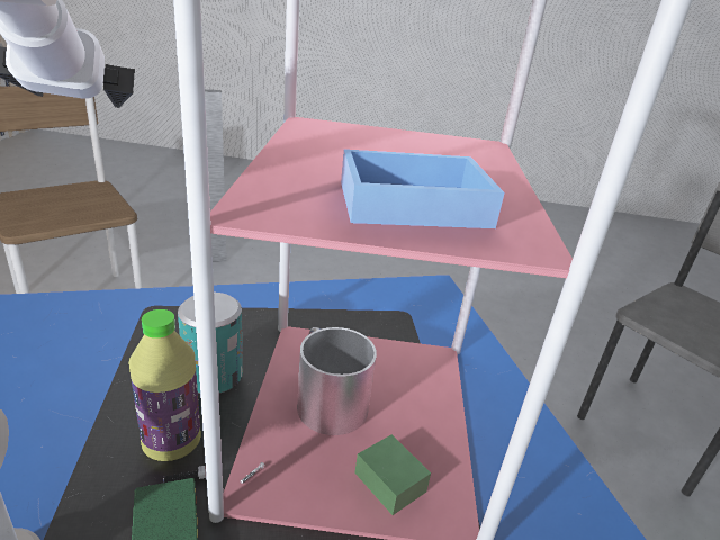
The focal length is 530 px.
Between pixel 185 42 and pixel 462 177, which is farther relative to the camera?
pixel 462 177

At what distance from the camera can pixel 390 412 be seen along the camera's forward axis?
0.65 metres

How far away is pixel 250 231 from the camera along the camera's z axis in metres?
0.36

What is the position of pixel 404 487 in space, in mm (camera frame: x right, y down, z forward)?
(44, 217, 525)

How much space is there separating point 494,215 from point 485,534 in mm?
302

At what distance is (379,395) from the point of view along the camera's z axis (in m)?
0.68

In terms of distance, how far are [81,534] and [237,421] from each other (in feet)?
0.62

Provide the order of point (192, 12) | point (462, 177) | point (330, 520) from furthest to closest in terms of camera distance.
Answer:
point (330, 520) → point (462, 177) → point (192, 12)

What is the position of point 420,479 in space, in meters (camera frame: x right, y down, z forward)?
(0.061, 0.213, 0.535)

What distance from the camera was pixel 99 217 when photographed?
191.6cm

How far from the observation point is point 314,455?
586 mm

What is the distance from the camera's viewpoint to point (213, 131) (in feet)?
7.54

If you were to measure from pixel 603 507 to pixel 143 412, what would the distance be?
49.9 cm

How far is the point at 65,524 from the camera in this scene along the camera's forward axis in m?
0.49

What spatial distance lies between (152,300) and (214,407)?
43.7cm

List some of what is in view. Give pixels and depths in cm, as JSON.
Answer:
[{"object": "tray", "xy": [419, 198], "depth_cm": 38.2}, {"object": "block", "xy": [392, 474], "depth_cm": 53.7}, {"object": "bottle", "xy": [164, 389], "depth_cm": 51.8}, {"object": "mug", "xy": [333, 393], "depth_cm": 58.0}]

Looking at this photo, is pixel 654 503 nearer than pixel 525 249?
No

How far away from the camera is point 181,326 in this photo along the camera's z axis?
61.6 centimetres
